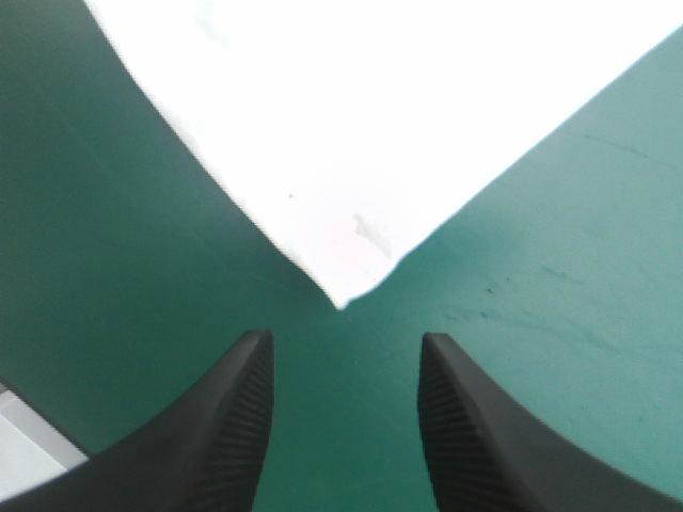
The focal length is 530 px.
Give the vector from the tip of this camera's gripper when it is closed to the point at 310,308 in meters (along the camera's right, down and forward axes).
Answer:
(-0.011, -0.006, 0.053)

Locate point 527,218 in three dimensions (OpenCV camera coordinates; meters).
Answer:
(0.058, -0.004, 0.164)

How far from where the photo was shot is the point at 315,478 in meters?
0.189

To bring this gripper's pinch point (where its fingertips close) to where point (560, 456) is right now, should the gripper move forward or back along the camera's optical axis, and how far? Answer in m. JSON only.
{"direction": "back", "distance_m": 0.050}

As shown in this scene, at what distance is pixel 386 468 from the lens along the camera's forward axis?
0.187 m

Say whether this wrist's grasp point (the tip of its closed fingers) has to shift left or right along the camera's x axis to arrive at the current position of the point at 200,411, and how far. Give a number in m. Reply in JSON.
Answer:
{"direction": "left", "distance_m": 0.024}

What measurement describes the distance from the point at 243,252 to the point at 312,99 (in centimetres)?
5.4

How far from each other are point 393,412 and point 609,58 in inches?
5.11

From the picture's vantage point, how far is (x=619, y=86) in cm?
15.4

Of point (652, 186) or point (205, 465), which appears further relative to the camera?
point (652, 186)

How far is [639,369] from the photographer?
0.174 meters

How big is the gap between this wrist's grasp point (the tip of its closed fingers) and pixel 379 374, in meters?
0.060

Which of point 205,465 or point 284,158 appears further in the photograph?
point 284,158

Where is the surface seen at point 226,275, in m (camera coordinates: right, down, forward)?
(-0.038, 0.015, 0.174)

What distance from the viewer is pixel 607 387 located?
6.93 inches

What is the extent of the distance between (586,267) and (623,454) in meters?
0.069

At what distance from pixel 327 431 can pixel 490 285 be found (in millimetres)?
76

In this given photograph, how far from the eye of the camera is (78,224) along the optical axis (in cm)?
17.3

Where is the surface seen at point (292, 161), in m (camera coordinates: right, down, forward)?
(-0.015, -0.022, 0.163)

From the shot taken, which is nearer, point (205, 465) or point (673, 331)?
point (205, 465)

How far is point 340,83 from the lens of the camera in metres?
0.158

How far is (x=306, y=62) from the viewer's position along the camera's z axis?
157 mm

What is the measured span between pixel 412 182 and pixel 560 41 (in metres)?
0.058

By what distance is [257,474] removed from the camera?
0.109 meters

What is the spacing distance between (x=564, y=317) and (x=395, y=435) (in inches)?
2.74
